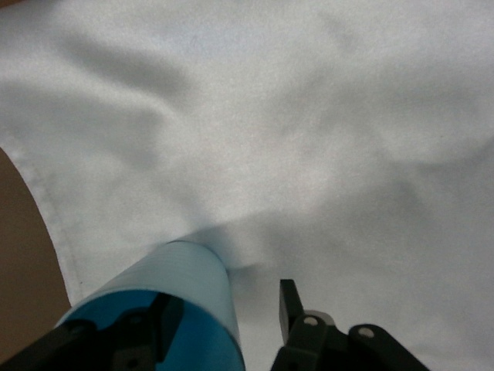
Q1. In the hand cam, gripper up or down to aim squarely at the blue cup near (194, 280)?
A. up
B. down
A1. A.

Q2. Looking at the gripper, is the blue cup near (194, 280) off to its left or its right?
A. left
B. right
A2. A.

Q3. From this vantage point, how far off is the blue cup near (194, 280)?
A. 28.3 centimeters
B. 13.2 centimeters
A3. B.

